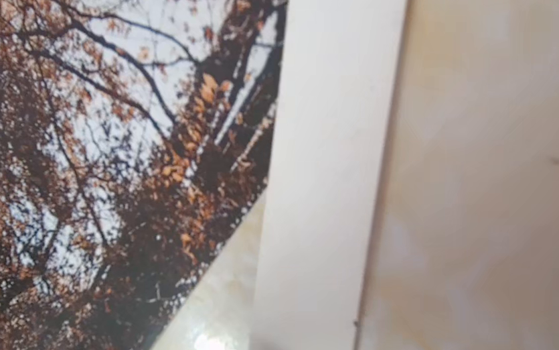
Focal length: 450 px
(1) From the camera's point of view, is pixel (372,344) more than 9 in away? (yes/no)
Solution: No
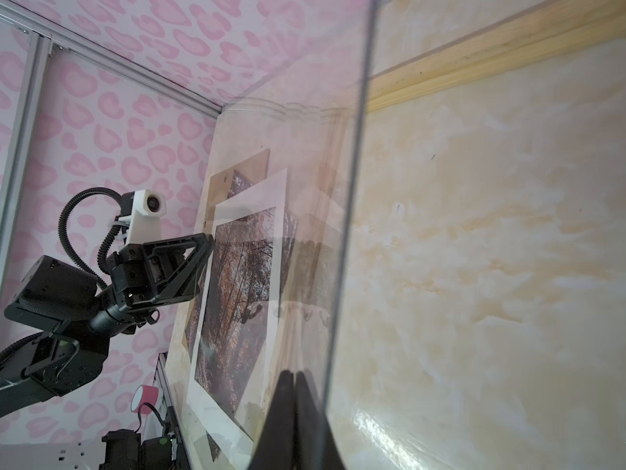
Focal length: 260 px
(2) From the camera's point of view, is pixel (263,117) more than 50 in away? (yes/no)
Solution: No
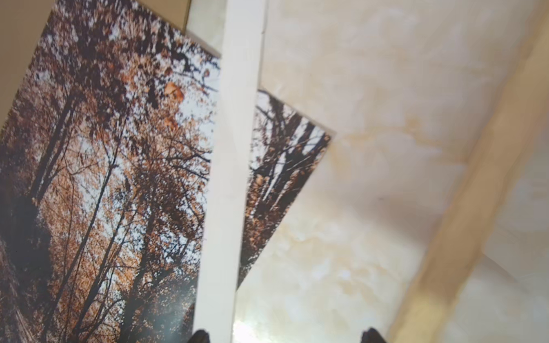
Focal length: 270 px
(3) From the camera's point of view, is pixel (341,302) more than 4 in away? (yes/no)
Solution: Yes
